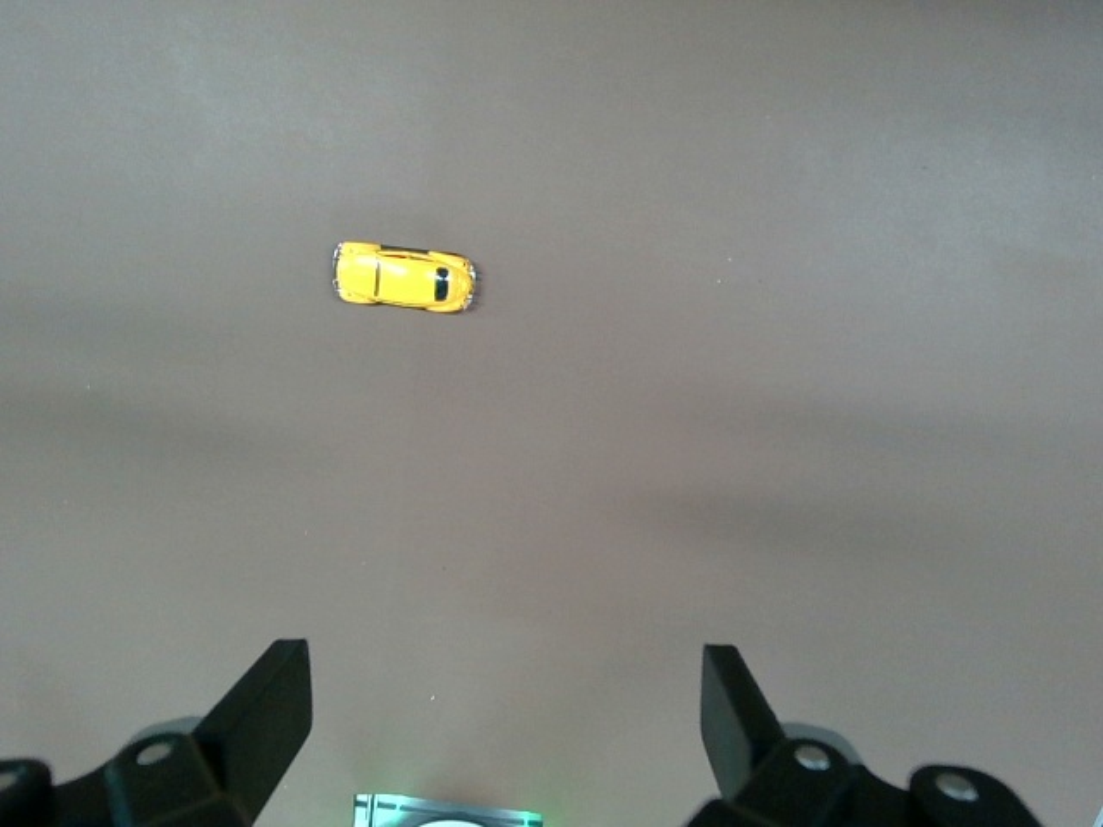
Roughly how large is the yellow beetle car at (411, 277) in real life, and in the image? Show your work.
Physical span ≈ 11.2 cm
Endpoints: (333, 269), (477, 285)
Span in pixels = √((477 − 333)² + (285 − 269)²) = 145 px
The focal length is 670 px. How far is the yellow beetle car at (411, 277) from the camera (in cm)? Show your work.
Depth = focal length × physical span ÷ span in pixels = 670 × 11.2 ÷ 145 = 51.8 cm
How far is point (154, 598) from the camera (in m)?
0.624
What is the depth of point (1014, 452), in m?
0.575
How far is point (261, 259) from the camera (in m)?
0.539
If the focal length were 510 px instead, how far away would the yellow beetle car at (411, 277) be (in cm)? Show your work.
Depth = focal length × physical span ÷ span in pixels = 510 × 11.2 ÷ 145 = 39.4 cm
